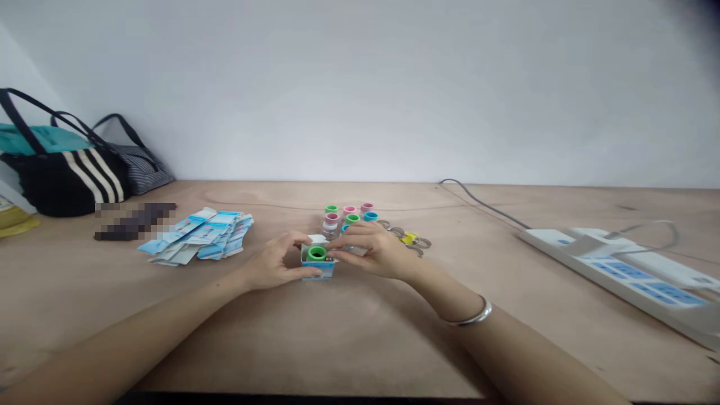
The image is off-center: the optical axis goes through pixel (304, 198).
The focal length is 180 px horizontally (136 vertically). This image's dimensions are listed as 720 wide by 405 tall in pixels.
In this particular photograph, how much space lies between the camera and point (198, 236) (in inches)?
12.91

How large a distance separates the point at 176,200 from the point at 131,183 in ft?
0.477

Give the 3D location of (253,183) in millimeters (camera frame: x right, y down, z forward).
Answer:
(-177, -68, 623)

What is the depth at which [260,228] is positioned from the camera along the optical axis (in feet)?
1.330

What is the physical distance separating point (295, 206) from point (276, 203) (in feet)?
0.181

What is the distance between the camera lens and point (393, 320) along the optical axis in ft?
0.766

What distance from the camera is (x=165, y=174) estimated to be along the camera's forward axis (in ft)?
1.976

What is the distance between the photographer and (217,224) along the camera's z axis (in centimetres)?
36.1

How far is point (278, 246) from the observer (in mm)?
246

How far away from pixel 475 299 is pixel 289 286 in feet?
0.751

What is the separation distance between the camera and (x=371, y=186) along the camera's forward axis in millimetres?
641

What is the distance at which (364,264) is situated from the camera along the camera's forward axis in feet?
0.730

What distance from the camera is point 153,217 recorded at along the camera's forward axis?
0.448 meters

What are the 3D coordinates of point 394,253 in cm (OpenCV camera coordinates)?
(10.5, 8.5, 21.2)

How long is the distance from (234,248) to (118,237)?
27.3cm

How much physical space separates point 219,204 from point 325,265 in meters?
0.384

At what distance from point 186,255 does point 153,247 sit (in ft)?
0.182

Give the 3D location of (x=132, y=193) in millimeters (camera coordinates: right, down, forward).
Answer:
(-526, -21, 548)
